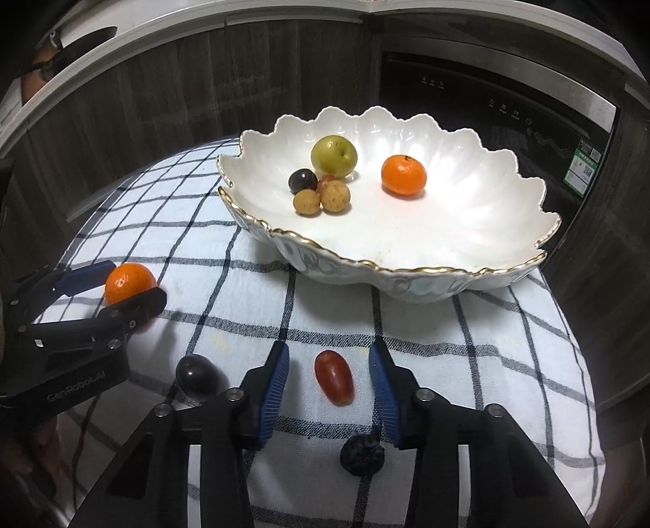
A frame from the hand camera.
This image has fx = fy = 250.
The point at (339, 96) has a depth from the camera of 22.5 inches.
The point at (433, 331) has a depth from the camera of 5.8 inches.
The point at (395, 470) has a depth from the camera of 3.8 inches.
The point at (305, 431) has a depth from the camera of 4.4 inches.
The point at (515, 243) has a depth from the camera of 6.0 inches.
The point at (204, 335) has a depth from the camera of 5.8 inches.
